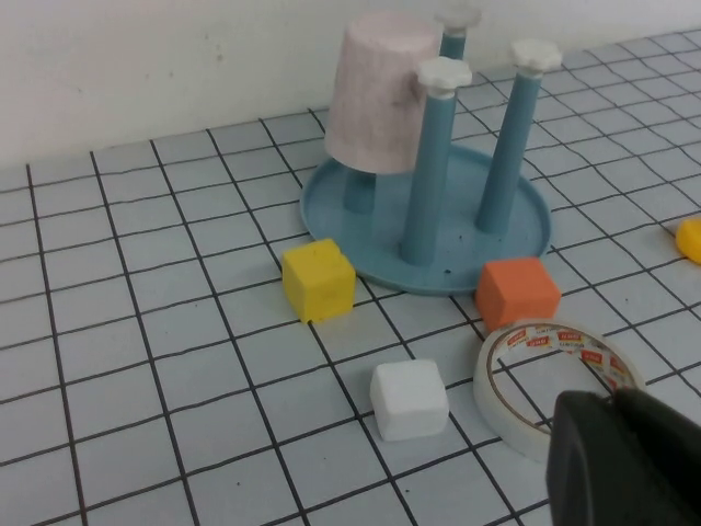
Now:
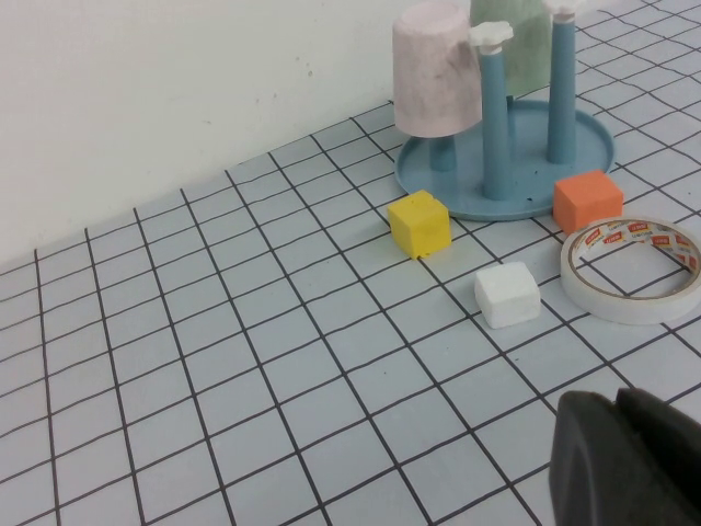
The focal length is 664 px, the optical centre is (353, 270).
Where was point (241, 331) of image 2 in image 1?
[58, 386]
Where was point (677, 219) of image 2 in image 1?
[610, 331]
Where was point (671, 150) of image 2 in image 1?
[611, 241]
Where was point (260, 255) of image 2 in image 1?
[109, 279]
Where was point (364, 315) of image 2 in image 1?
[227, 390]
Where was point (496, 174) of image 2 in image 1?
[419, 235]
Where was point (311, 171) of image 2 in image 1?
[199, 177]
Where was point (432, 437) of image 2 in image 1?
out of view
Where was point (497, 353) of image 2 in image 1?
[385, 477]
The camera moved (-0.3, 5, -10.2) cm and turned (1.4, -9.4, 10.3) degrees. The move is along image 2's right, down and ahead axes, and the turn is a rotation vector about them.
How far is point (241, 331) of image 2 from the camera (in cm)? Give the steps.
In image 1: (58, 386)
Lens distortion: small
Corrected for the turn = (58, 386) rotated by (-1.4, 9.4, -10.3) degrees = (204, 435)
Disparity in y = 435 - 331 = 104 px
Pixels from centre = 435 - 270 = 165 px
Depth = (focal length * move down - pixels from centre * move ahead) / disparity = (664 * 5 - 165 * (-10.2)) / 104 = (3320 - (-1683)) / 104 = 5003 / 104 = 48.1 cm
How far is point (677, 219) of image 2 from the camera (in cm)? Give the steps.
In image 1: (610, 331)
Lens distortion: small
Corrected for the turn = (610, 331) rotated by (-1.4, 9.4, -10.3) degrees = (754, 292)
Disparity in x = 754 - 677 = 77 px
Pixels from centre = 754 - 353 = 401 px
Depth = (focal length * move right - pixels from centre * move ahead) / disparity = (664 * (-0.3) - 401 * (-10.2)) / 77 = (-199.2 - (-4090.2)) / 77 = 3891 / 77 = 50.5 cm
